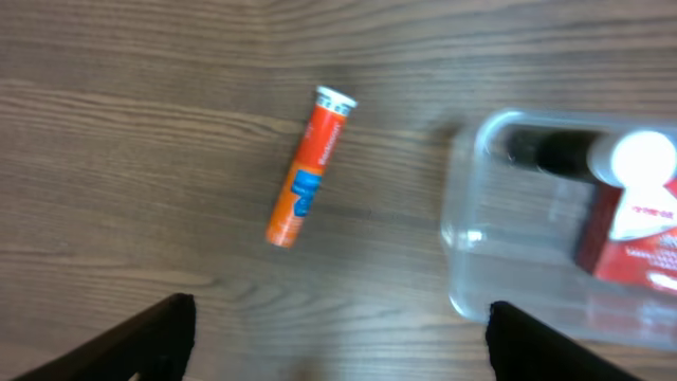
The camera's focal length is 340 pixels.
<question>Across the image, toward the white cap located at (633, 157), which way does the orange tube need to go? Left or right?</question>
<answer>Right.</answer>
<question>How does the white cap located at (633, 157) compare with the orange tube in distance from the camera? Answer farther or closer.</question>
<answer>Closer.</answer>
